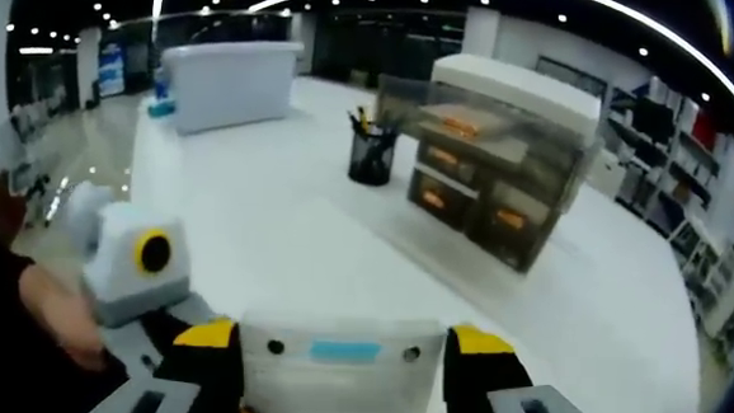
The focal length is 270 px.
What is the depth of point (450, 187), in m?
0.36
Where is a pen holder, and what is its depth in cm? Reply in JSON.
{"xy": [371, 154], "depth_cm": 45.2}
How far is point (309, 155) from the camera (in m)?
0.56
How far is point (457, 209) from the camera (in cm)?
35.6
